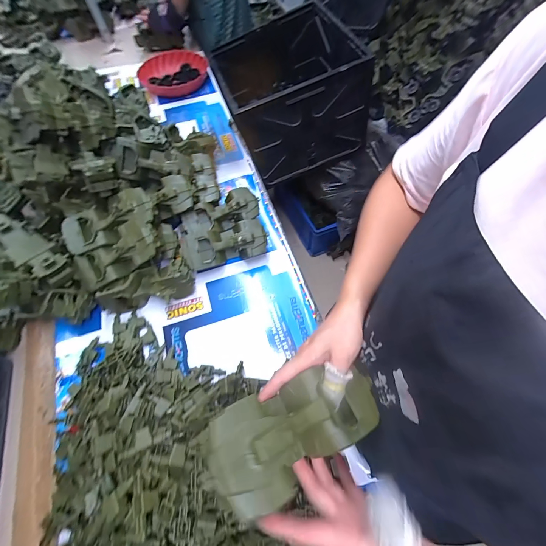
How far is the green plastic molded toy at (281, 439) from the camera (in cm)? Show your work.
Opposite edges: (217, 491), (357, 369)
Actual span: about 17.6 cm
Apparent span = sqrt((357 - 217)^2 + (491 - 369)^2) = 186 px
Focal length: about 270 px
Distance from the camera = focal length * actual span / apparent span = 270 * 17.6 / 186 = 25.5 cm
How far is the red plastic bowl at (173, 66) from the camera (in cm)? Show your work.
Opposite edges: (136, 73), (207, 73)
Actual span: about 25.3 cm
Apparent span = 207 - 136 = 71 px
Distance from the camera = focal length * actual span / apparent span = 270 * 25.3 / 71 = 96.2 cm
